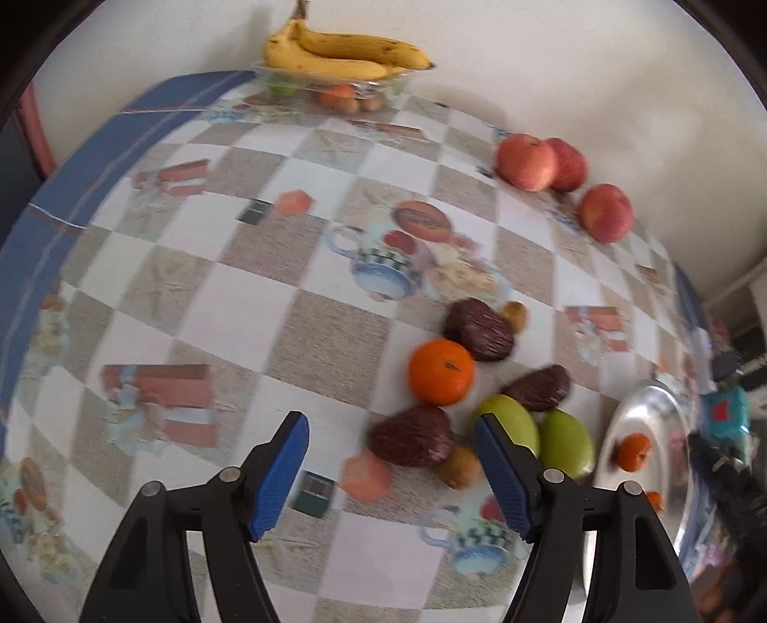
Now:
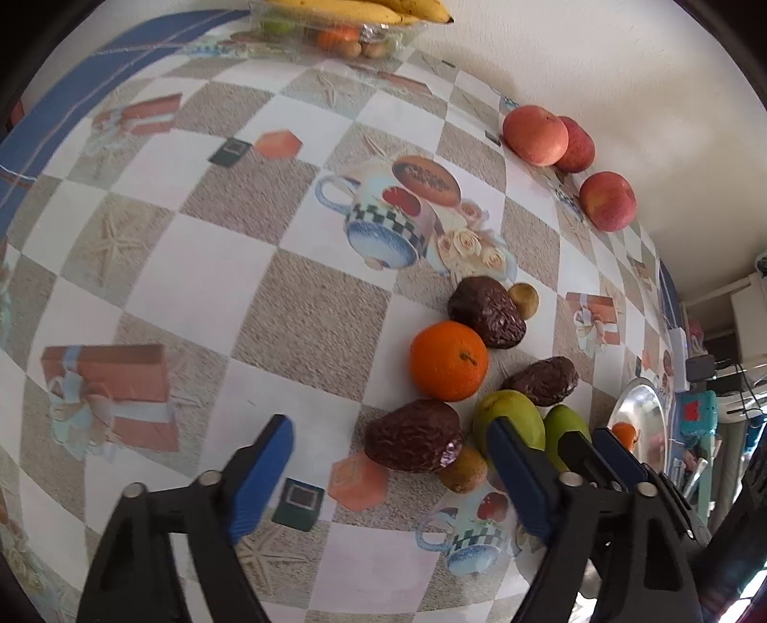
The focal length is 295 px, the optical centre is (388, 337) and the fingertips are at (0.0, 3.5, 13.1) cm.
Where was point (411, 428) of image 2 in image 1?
[404, 425]
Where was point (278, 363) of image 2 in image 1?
[300, 378]
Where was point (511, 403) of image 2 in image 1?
[498, 404]
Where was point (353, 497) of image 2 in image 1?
[361, 490]
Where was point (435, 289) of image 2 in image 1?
[431, 314]
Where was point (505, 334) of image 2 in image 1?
[492, 346]
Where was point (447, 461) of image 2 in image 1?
[437, 455]
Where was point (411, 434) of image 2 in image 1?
[404, 430]
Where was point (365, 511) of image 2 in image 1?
[371, 503]
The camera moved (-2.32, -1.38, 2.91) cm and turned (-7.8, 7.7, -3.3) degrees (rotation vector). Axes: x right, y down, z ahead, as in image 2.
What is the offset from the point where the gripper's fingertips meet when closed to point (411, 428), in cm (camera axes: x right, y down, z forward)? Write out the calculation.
In image 1: (404, 425)
Lens distortion: small
Without the rotation = (404, 425) rotated by (7.8, -7.7, 3.3) degrees = (361, 382)
Disparity in x = 361 - 411 = -50 px
Pixels from centre = 361 - 388 = -27 px
Depth = (focal length * move right - pixels from centre * move ahead) / disparity = (295 * (-2.32) - (-27) * 2.91) / (-50) = (-684.4 - (-78.57)) / (-50) = -605.83 / (-50) = 12.1 cm
Right of the camera = (x - centre x) * depth / focal length = (411 - 388) * 12.1 / 295 = 0.9 cm
Down from the camera = (y - centre y) * depth / focal length = (428 - 337) * 12.1 / 295 = 3.7 cm
From the fingertips = (right, down, depth) - fingertips = (0.9, 3.7, 12.1) - (0.0, 3.5, 13.1) = (0.9, 0.2, -1.0) cm
Is that point where the fingertips would close? yes
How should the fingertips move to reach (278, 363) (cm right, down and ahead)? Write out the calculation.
In image 1: (300, 378)
Lens distortion: small
Without the rotation = (300, 378) rotated by (7.8, -7.7, 3.3) degrees = (255, 332)
Disparity in y = 332 - 363 = -31 px
Pixels from centre = 332 - 337 = -5 px
Depth = (focal length * move down - pixels from centre * move ahead) / disparity = (295 * (-1.38) - (-5) * 2.91) / (-31) = (-407.1 - (-14.55)) / (-31) = -392.55 / (-31) = 12.7 cm
Right of the camera ~ -4.9 cm
Down from the camera ~ 1.1 cm
From the fingertips = (right, down, depth) - fingertips = (-4.9, 1.1, 12.7) - (0.0, 3.5, 13.1) = (-4.9, -2.4, -0.4) cm
Is that point where the fingertips would close? no
